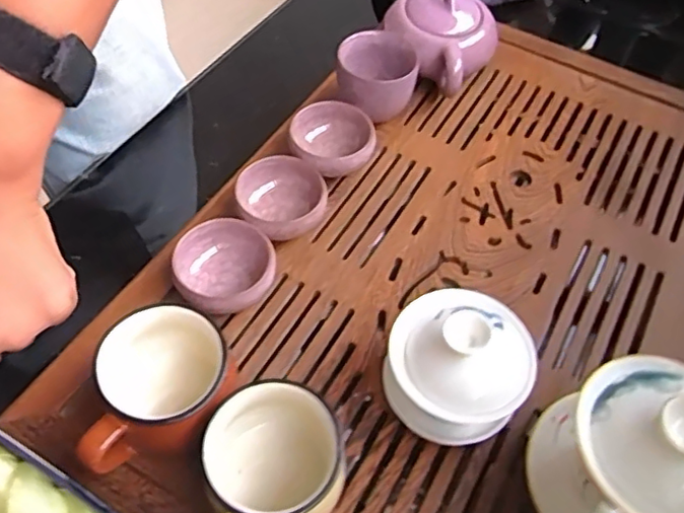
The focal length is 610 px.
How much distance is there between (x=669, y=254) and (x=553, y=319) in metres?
0.114

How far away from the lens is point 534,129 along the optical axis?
52.7 centimetres

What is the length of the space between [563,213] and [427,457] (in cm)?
22.7

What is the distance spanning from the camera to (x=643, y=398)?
306 mm

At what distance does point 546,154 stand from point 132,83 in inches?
13.32

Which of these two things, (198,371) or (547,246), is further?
(547,246)

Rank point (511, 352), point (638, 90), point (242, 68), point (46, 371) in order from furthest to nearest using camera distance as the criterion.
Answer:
point (242, 68) > point (638, 90) > point (46, 371) > point (511, 352)

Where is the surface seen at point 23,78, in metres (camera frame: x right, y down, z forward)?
(-0.125, -0.070, 0.238)

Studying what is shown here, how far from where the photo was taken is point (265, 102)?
0.624m

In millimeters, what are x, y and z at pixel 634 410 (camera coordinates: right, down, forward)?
(146, 77, 303)

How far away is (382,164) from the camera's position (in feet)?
1.637

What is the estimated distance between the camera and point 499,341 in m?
0.338

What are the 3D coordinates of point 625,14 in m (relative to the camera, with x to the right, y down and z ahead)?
(0.296, -0.252, 0.633)

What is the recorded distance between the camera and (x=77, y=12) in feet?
0.789

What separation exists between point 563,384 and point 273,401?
19.5 cm

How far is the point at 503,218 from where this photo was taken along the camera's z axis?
1.542 ft

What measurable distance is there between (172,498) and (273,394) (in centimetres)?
8.5

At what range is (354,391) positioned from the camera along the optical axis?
38.4 cm

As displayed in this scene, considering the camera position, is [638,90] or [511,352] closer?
[511,352]

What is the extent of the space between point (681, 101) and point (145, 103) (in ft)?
1.548

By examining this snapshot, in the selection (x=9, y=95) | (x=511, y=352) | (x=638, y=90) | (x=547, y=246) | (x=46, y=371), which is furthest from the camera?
(x=638, y=90)

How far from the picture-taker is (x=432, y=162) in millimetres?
497

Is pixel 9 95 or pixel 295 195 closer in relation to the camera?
pixel 9 95
